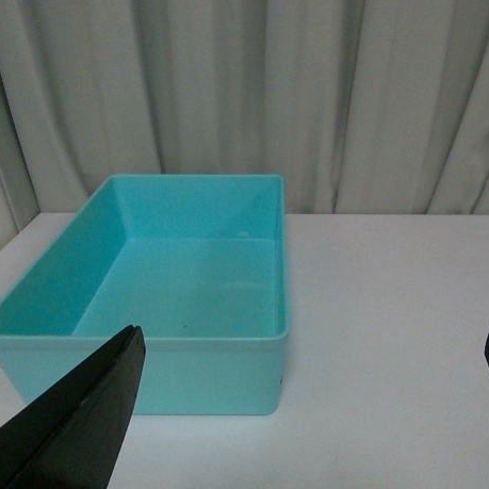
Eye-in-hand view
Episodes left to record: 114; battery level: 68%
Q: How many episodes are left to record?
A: There are 114 episodes left to record.
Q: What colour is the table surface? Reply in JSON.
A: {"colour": "white"}
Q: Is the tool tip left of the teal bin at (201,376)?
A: No.
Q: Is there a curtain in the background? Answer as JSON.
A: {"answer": "yes"}
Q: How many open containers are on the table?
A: Just one
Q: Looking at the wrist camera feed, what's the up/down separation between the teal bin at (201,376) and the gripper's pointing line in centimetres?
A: 18.8 down
